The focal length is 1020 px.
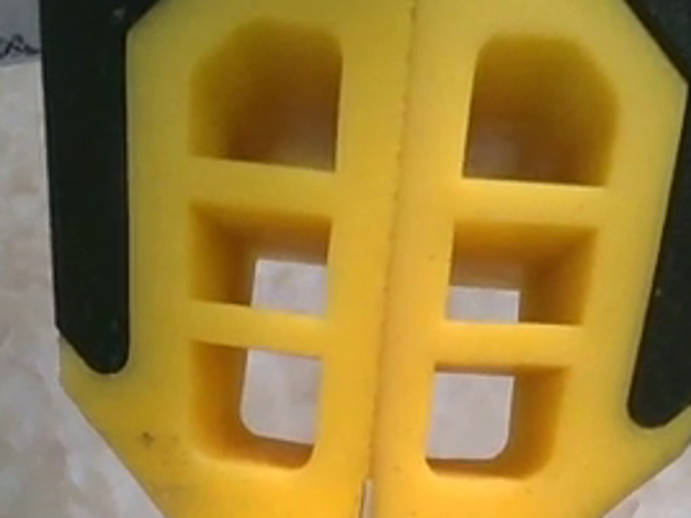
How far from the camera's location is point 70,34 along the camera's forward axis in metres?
0.076

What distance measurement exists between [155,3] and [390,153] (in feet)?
0.064

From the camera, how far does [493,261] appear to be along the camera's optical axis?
0.278 ft

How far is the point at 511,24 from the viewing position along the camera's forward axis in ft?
0.239

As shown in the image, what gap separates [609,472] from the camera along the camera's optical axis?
8.0 centimetres

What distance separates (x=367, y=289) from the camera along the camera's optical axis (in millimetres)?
78

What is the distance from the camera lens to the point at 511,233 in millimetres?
78

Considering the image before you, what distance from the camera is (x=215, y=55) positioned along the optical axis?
0.076 m

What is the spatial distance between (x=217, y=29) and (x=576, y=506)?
46mm

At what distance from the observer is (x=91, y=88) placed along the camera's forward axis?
0.076 metres

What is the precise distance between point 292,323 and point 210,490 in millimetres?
16

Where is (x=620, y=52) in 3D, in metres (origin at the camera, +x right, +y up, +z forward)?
(0.019, 0.014, 0.073)

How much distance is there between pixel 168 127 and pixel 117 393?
22mm

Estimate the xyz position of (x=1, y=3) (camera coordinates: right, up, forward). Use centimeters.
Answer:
(-22.1, 16.2, 68.5)

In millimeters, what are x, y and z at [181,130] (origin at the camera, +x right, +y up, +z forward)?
(-12, 9, 77)

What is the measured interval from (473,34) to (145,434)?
4.0 cm

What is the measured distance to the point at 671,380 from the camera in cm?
7.8
